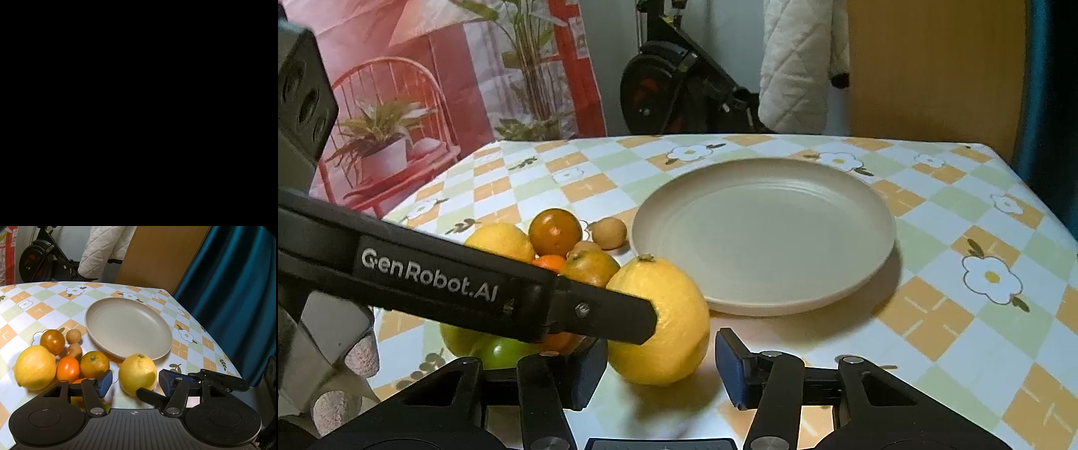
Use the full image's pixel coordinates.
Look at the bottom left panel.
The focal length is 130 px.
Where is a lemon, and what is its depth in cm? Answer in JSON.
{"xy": [137, 374], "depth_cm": 15.5}
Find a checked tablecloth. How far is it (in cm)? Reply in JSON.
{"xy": [188, 336], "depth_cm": 36.7}
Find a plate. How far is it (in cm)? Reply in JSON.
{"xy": [96, 327], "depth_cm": 24.9}
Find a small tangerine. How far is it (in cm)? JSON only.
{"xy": [68, 368], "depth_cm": 15.1}
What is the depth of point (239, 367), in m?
0.393
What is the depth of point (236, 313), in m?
0.423
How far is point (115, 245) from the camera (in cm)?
59.1
